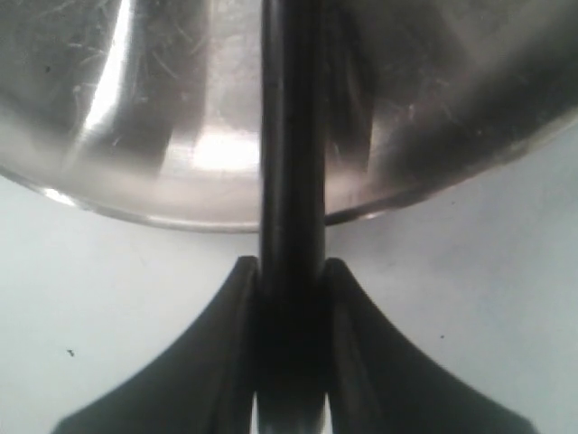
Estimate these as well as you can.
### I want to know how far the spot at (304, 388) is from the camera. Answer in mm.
100 mm.

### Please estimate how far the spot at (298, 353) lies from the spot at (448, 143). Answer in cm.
6.4 cm.

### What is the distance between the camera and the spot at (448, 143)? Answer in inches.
4.5 in.

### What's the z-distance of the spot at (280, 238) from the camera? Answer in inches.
3.9 in.

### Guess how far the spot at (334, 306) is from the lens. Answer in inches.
3.7 in.

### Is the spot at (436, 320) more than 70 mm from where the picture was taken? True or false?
True.

